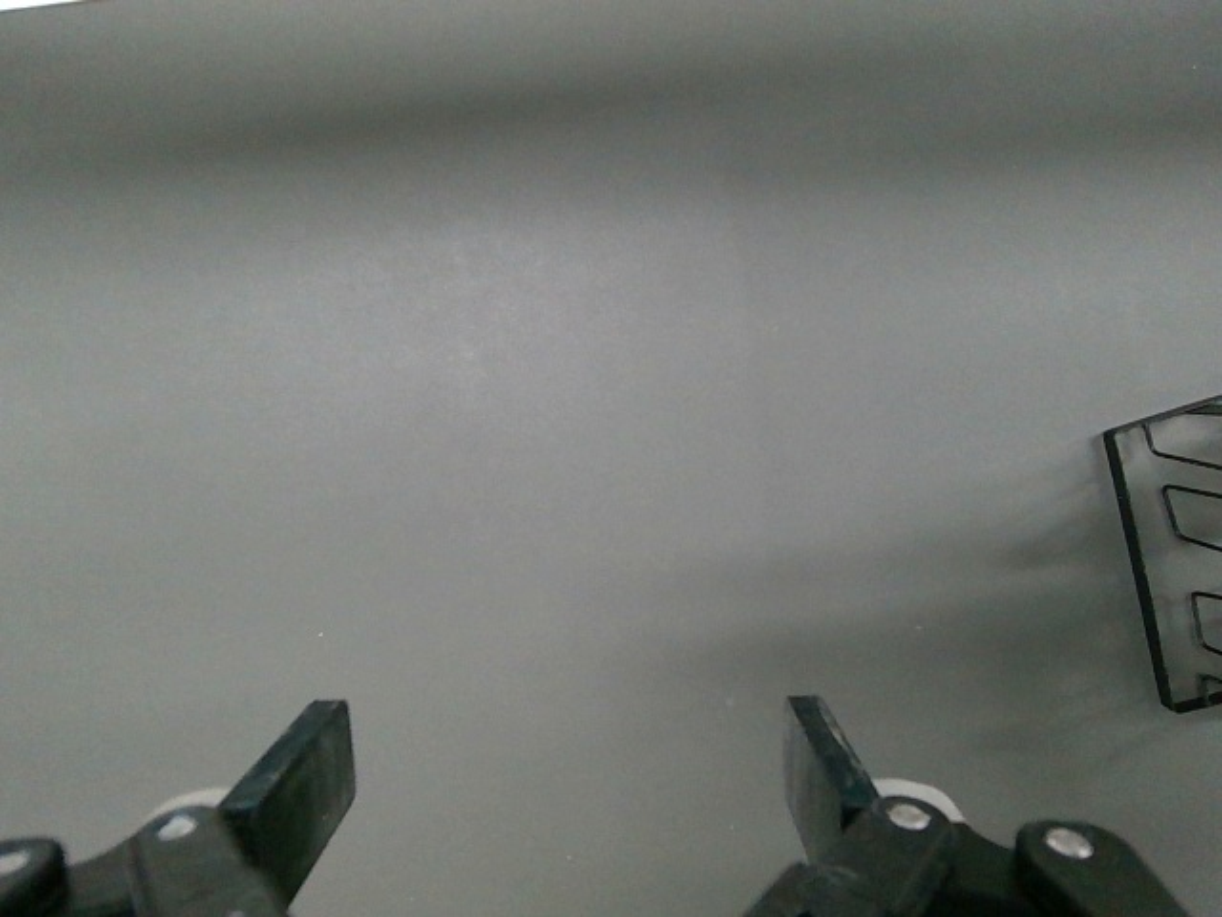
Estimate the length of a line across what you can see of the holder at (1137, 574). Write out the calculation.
Real span ≈ 22.5 cm
Edges: (1162, 413), (1162, 703)
Apparent span = 703 - 413 = 290 px
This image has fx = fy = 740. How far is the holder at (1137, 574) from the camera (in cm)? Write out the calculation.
Distance from the camera = focal length * real span / apparent span = 740 * 22.5 / 290 = 57.4 cm
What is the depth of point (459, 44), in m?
0.546
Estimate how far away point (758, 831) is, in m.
0.588
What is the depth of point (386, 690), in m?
0.588
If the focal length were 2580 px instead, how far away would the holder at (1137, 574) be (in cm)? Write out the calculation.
Distance from the camera = focal length * real span / apparent span = 2580 * 22.5 / 290 = 200.2 cm
